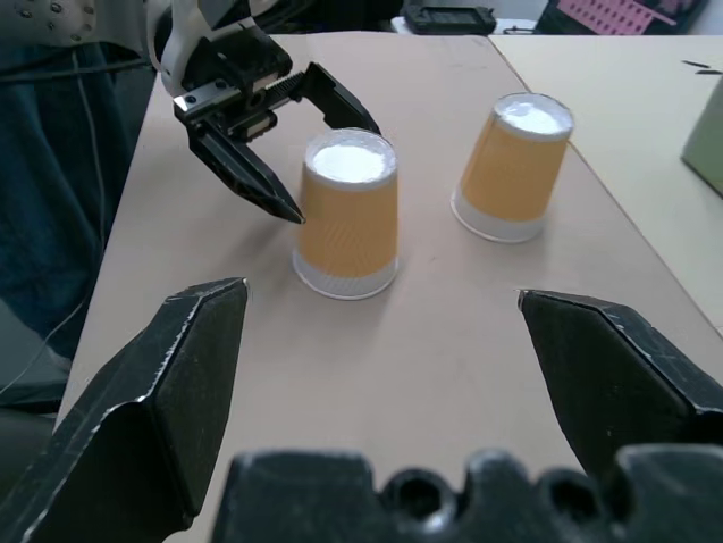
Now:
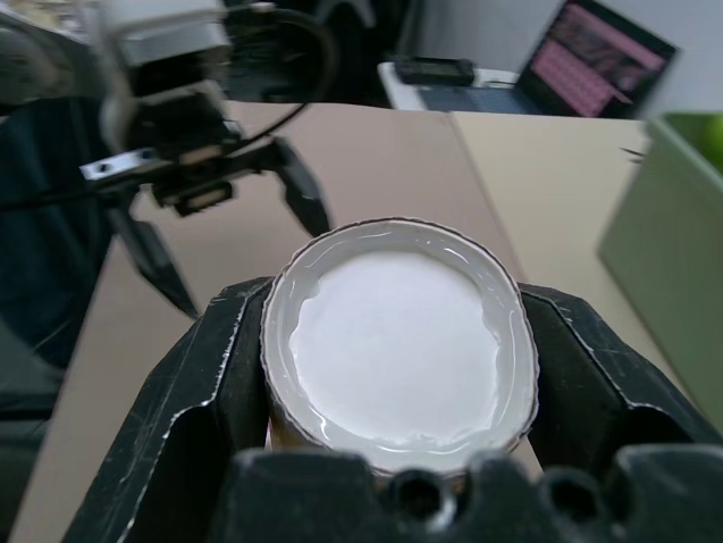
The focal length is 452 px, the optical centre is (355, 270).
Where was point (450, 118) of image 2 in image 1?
[489, 41]
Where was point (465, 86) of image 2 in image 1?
[483, 34]
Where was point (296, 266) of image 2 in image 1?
moved
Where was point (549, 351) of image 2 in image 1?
on the gripper
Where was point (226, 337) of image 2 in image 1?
on the gripper
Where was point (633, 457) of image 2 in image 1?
on the gripper
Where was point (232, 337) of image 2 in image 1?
on the gripper
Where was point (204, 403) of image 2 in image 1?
on the gripper
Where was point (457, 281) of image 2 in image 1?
out of view
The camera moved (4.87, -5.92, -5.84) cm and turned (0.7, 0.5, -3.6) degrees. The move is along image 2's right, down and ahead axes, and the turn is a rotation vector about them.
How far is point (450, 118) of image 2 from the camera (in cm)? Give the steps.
Match in image 1: (489, 41)
Lens distortion: small
Corrected for the turn = (489, 41) rotated by (-0.7, -0.5, 3.6) degrees = (498, 57)
Shift in y = 57 - 118 = -61 px
Pixels from centre = 57 - 270 = -213 px
Depth = (focal length * move down - pixels from centre * move ahead) / shift = (452 * (-5.92) - (-213) * (-5.84)) / (-61) = (-2675.84 - 1243.92) / (-61) = -3919.76 / (-61) = 64.3 cm
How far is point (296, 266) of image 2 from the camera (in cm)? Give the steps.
Match in image 1: it moved, so can't triangulate
Depth ≈ 8.7 cm
